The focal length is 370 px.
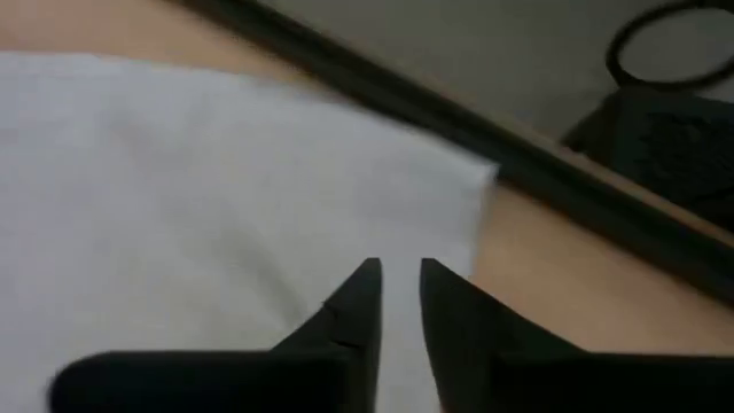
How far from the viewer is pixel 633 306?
6.83 inches

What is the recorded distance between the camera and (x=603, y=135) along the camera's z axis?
0.46 m

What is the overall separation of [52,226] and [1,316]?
0.06 m

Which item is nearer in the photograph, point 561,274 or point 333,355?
point 333,355

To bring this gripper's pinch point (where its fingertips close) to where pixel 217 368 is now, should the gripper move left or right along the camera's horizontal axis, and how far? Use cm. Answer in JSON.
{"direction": "left", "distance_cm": 2.5}

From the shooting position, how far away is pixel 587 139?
19.27 inches

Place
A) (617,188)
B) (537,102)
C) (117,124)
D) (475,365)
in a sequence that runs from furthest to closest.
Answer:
(537,102)
(117,124)
(617,188)
(475,365)

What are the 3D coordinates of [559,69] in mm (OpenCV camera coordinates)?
(510, -370, 986)

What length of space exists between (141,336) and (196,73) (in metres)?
0.15

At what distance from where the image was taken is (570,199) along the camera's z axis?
177mm

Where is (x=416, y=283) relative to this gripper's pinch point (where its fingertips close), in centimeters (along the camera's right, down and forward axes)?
(1.4, 2.0, 7.9)

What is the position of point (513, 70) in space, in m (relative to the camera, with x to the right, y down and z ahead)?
(0.393, -0.372, 1.000)

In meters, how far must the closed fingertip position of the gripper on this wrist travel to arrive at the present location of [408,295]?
0.08

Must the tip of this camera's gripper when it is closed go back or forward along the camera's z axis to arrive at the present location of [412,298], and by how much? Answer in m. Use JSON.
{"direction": "forward", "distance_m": 0.078}

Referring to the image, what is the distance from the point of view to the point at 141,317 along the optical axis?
0.20m

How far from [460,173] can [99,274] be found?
210 mm

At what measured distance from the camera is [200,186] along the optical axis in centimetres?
21.2

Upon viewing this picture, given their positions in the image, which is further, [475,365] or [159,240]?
[159,240]

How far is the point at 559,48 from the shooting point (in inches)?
39.49

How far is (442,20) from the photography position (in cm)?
105.5

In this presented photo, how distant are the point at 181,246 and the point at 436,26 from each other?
41.11 inches

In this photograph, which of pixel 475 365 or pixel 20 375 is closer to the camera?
pixel 475 365

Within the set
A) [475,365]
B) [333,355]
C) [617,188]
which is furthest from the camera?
[617,188]

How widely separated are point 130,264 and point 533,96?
1.01 meters

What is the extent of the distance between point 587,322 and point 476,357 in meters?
0.14

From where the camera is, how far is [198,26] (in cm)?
23.1

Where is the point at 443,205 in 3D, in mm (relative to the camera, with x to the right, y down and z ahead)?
(39, -1, 193)
